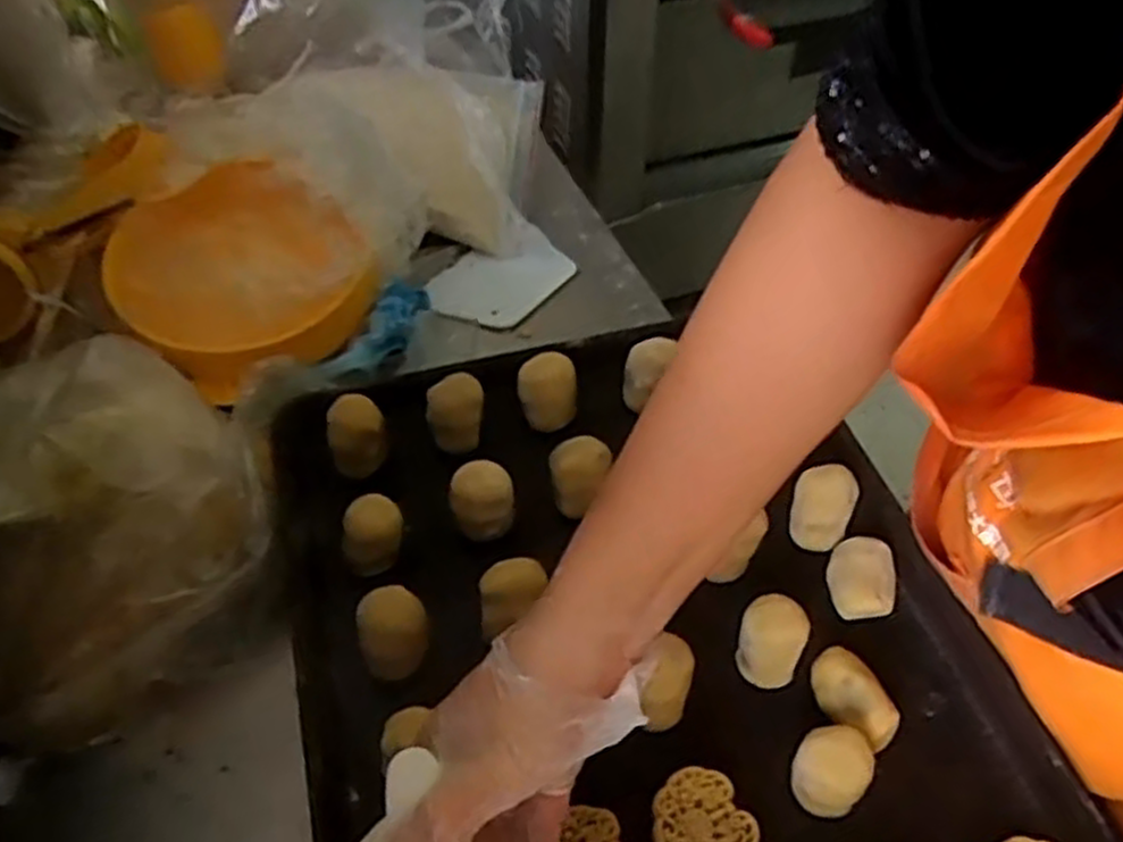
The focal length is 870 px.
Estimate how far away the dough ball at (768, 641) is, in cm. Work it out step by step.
Edge pixels: (773, 593), (773, 689)
Real span: about 5.8 cm
Span in pixels = 689 - 593 = 96 px
Depth = focal length * real span / span in pixels = 870 * 5.8 / 96 = 52.6 cm
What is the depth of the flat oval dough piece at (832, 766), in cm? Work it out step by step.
Edge pixels: (834, 724), (834, 819)
Real span: about 5.3 cm
Span in pixels = 819 - 724 = 95 px
Depth = focal length * real span / span in pixels = 870 * 5.3 / 95 = 48.5 cm
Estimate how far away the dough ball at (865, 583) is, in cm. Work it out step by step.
Edge pixels: (861, 535), (861, 620)
Real span: about 5.5 cm
Span in pixels = 620 - 535 = 85 px
Depth = focal length * real span / span in pixels = 870 * 5.5 / 85 = 56.3 cm
